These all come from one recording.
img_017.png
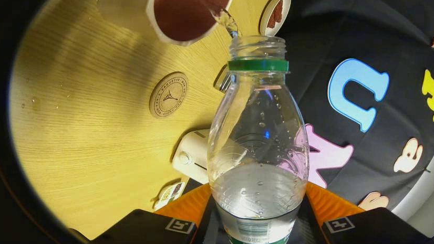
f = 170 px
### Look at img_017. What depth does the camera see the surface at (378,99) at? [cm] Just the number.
51.3

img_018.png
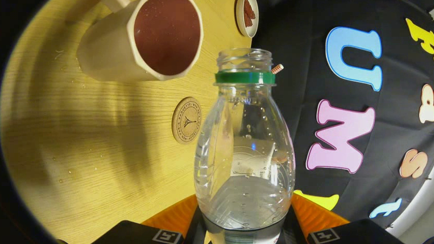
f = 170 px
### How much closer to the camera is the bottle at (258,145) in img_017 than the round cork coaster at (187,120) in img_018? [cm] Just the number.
22.5

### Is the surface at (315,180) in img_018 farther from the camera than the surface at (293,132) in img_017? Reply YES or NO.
YES.

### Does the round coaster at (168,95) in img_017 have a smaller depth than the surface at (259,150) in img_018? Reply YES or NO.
NO.

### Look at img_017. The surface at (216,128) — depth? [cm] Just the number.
9.6

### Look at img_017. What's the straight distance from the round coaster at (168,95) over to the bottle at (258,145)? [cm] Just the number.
24.0

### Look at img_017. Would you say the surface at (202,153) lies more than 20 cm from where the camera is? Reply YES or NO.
YES.

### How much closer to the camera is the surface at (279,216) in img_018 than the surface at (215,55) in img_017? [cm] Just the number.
27.7

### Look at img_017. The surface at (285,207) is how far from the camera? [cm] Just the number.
8.6

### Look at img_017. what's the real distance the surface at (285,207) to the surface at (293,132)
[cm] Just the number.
5.4

